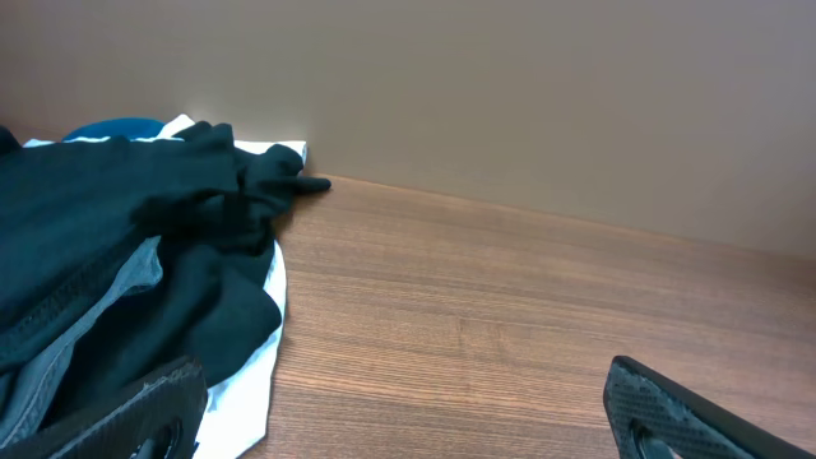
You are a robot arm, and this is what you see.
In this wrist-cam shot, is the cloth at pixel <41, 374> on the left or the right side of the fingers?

left

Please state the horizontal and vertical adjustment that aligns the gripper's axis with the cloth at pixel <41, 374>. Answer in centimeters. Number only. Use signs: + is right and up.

(-18.7, -8.6)

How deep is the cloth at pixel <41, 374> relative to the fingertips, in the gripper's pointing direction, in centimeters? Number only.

8.4

